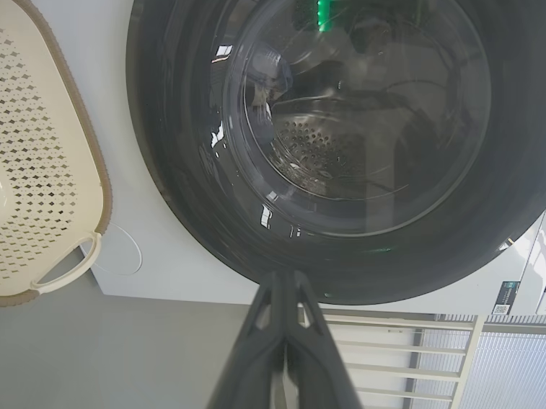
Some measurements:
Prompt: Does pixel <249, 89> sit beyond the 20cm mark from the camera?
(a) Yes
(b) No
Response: (a)

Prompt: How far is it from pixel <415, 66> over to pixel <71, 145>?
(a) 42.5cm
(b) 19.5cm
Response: (a)

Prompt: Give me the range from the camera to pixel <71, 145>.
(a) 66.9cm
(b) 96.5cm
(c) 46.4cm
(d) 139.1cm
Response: (c)

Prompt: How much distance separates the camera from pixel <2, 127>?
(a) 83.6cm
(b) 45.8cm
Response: (b)

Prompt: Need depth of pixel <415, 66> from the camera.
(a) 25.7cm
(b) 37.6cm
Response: (b)

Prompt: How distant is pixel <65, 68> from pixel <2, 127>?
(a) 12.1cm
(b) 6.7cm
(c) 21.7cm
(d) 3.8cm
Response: (a)

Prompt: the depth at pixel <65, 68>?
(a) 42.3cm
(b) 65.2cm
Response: (a)

